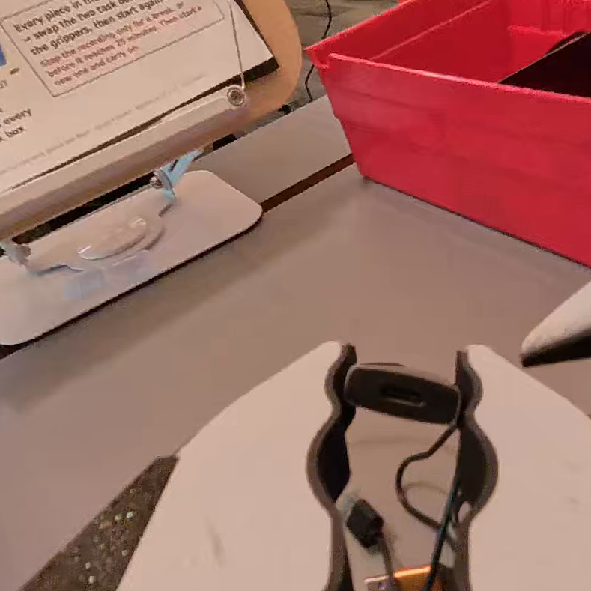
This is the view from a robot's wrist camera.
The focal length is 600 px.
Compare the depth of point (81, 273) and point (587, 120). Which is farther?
Point (81, 273)

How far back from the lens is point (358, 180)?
53.9 centimetres

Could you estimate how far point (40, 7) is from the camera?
42.5 centimetres

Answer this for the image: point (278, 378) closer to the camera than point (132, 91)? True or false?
True

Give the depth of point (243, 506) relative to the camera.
8.3 centimetres

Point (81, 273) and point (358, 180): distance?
23.9 centimetres

